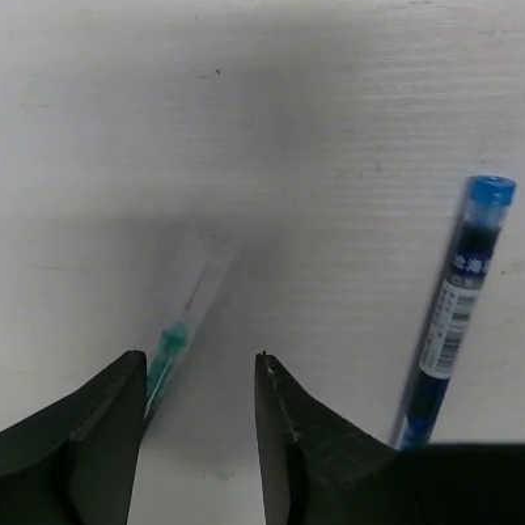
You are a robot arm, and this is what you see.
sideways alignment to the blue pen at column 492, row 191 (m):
right: 0.072
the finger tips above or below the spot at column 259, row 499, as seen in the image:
above
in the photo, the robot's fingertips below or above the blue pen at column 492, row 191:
below
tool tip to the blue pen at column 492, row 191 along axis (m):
0.019
